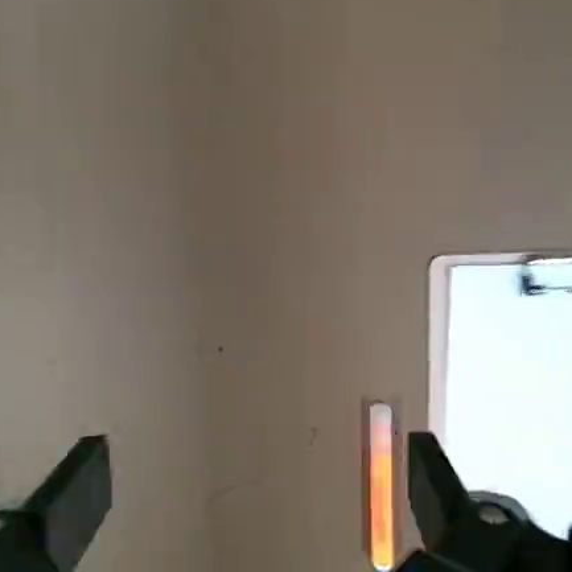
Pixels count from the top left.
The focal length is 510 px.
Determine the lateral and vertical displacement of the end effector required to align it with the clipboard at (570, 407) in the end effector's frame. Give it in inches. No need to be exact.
9 in to the right, 3 in down

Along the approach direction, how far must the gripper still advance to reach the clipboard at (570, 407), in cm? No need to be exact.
22 cm

